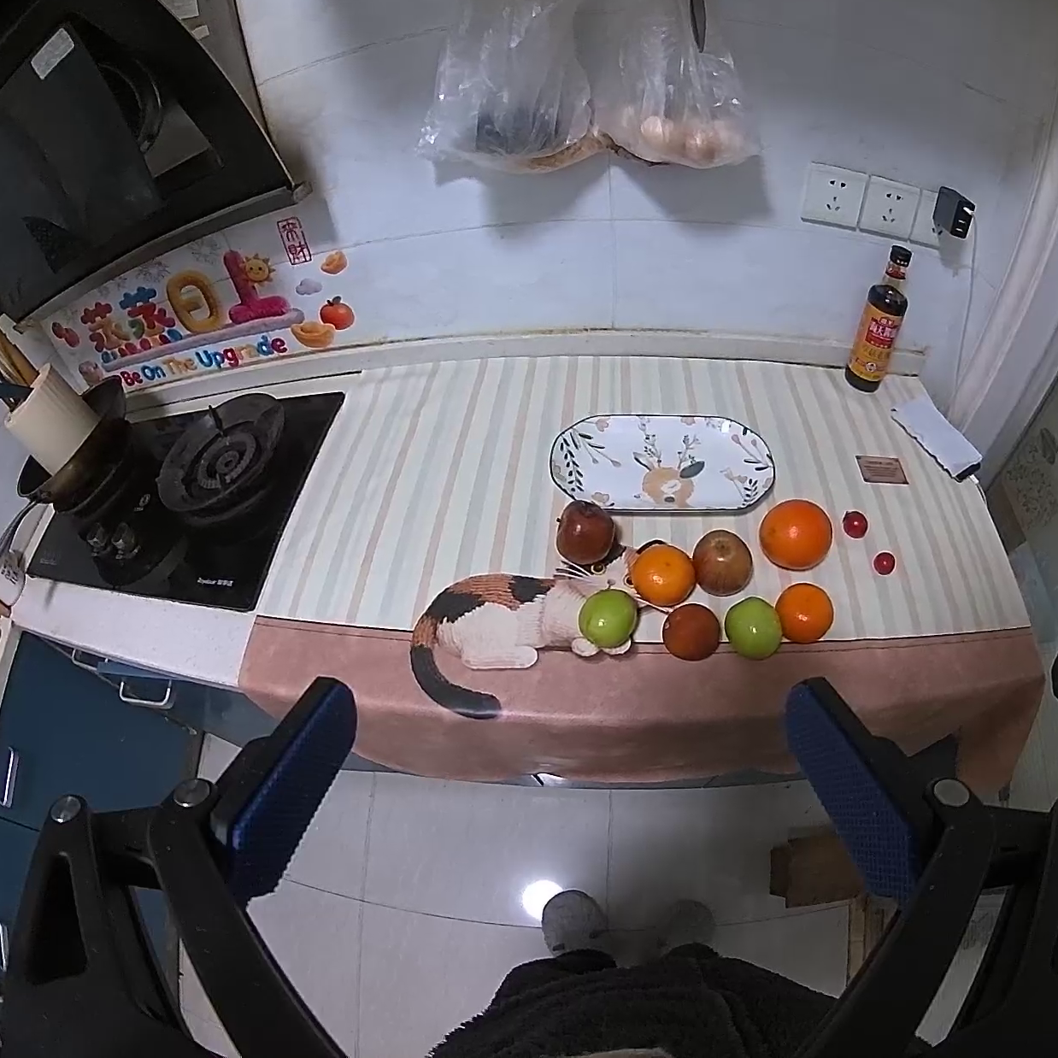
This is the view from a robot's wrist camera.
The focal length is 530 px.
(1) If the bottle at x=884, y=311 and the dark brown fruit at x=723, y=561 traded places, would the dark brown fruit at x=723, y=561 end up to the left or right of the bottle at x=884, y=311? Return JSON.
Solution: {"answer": "right"}
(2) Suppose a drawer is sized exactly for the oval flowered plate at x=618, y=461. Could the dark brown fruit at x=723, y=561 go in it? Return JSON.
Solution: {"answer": "yes"}
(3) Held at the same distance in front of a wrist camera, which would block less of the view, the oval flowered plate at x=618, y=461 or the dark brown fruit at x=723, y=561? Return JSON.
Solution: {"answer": "the dark brown fruit"}
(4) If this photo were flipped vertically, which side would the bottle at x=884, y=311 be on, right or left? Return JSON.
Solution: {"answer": "right"}
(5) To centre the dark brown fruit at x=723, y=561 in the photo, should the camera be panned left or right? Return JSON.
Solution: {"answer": "right"}
